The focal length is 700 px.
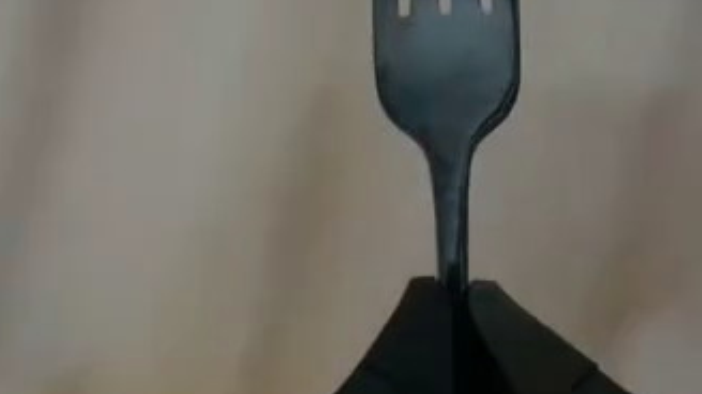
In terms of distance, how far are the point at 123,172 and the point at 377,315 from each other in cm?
12.3

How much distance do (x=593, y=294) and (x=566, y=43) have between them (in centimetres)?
9.4

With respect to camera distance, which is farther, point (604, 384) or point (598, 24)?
point (598, 24)

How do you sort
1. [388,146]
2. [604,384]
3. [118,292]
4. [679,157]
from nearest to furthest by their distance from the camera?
[604,384] < [679,157] < [388,146] < [118,292]

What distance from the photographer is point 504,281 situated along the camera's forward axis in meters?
0.255

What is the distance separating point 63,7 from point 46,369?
0.509ft

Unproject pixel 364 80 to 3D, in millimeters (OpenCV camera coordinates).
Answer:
(6, -46, 274)

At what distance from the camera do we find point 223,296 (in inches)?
11.12

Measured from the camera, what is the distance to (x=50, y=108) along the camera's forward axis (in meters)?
0.308

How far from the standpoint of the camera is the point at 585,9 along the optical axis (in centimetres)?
25.4

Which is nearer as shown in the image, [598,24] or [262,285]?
[598,24]

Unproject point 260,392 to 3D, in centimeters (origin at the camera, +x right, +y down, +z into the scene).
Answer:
(-3.5, 7.7, 27.6)

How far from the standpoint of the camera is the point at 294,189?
0.913ft

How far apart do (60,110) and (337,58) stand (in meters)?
0.124

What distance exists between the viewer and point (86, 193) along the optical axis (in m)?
0.301

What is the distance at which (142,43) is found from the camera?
300 millimetres

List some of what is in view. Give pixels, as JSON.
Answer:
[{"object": "dark grey fork", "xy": [446, 24]}]

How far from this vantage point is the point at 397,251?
0.266 meters
